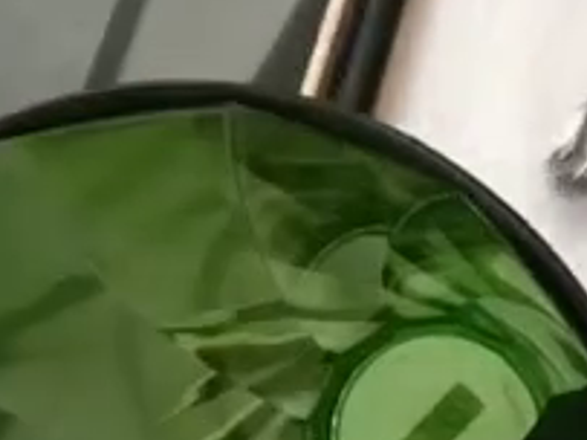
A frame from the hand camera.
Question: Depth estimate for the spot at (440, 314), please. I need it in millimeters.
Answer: about 125 millimeters

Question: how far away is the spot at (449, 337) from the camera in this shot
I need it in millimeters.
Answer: about 126 millimeters

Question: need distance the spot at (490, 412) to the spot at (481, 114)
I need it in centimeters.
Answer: about 27 centimeters

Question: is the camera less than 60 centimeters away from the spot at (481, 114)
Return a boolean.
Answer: true

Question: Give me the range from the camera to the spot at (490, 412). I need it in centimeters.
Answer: about 12 centimeters

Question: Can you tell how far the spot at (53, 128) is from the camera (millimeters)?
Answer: about 117 millimeters

